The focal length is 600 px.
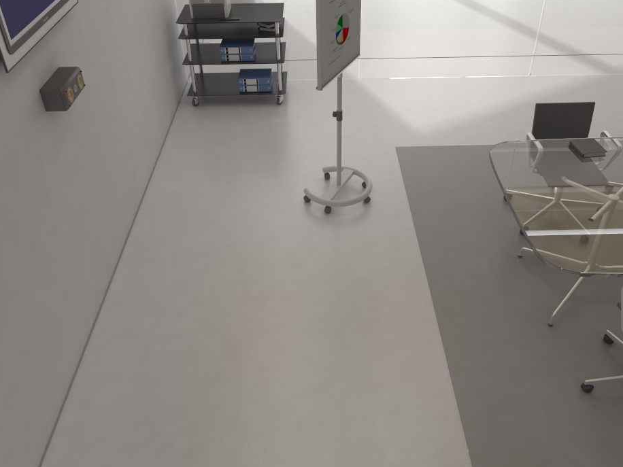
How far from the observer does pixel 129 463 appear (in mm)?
2973

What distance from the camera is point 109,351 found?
3.55m

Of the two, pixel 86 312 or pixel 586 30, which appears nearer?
pixel 86 312

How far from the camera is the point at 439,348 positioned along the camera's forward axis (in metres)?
3.50

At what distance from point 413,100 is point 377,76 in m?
0.65

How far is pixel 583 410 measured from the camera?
3137 mm

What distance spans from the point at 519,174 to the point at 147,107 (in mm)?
3039

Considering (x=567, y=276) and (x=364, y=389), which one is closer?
(x=364, y=389)

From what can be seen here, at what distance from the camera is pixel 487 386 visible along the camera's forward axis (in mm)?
3276

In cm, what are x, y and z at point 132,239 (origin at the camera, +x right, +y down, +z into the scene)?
(-129, 4, 439)

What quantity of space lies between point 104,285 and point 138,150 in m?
1.27

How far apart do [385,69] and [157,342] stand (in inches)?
164

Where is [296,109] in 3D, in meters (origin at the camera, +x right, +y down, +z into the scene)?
(-0.15, -1.24, 6.02)

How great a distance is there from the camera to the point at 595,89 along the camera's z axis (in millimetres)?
6256

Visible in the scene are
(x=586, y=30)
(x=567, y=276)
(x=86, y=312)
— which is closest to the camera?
(x=86, y=312)

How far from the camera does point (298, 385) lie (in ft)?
10.9

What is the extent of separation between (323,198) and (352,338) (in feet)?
4.40

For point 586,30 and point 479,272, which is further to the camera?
point 586,30

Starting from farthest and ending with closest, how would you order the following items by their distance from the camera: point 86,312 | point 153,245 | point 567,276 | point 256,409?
point 153,245
point 567,276
point 86,312
point 256,409

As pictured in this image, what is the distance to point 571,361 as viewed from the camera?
3.39 metres

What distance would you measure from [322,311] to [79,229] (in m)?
1.52

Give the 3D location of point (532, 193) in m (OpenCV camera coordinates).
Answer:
(1.28, -0.23, 3.47)

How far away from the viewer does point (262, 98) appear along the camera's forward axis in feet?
20.4
